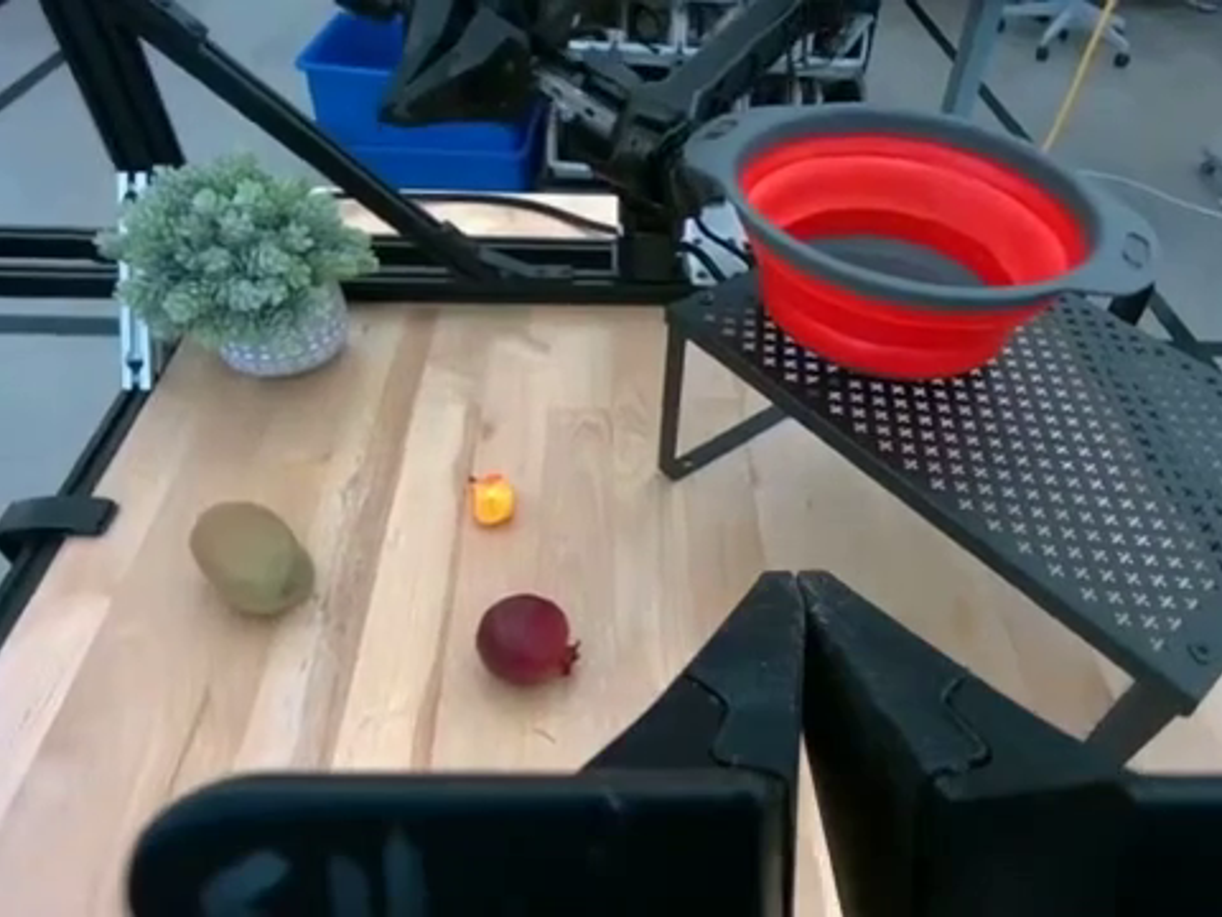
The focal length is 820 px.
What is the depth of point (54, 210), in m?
2.29
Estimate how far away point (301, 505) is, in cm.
51.9
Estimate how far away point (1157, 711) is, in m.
0.33
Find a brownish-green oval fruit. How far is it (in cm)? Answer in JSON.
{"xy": [253, 559], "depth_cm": 43.9}
